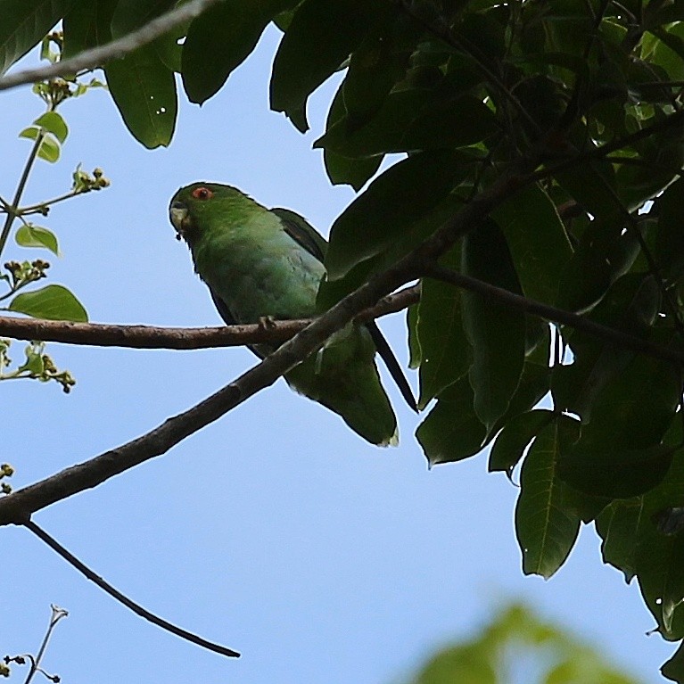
The small green leaf at (546,505) is at a depth of 84 cm.
The estimated depth of the thin branch at (126,598) from the camera is 76 cm.
From the green leaf at (491,324) to the small green leaf at (546,505) it is 11 cm.
The photo places the green leaf at (491,324) at a depth of 79 cm.
The 3D distance between the thin branch at (126,598) and the surface at (292,77) comes to 24 cm.
The z-distance from the camera to the surface at (292,77) is 78 cm.
